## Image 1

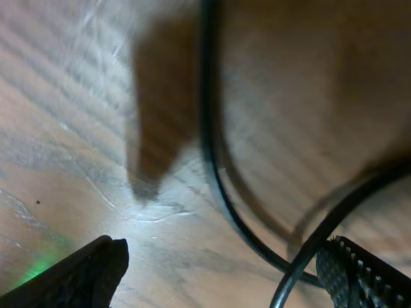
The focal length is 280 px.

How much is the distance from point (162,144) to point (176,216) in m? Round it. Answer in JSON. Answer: {"value_m": 0.03}
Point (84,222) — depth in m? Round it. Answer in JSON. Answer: {"value_m": 0.12}
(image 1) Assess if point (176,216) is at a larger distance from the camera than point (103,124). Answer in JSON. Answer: {"value": true}
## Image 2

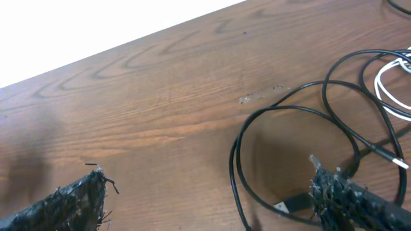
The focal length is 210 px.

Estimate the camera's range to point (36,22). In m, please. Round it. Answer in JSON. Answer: {"value_m": 0.51}
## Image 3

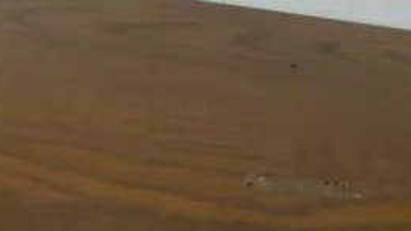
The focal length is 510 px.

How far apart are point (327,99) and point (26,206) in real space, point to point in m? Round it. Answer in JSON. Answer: {"value_m": 0.27}
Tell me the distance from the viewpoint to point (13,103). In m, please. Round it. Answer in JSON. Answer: {"value_m": 0.40}
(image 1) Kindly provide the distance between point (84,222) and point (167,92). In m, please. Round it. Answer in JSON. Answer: {"value_m": 0.07}
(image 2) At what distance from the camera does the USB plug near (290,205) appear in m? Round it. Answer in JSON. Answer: {"value_m": 0.23}
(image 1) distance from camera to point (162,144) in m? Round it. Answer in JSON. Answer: {"value_m": 0.09}
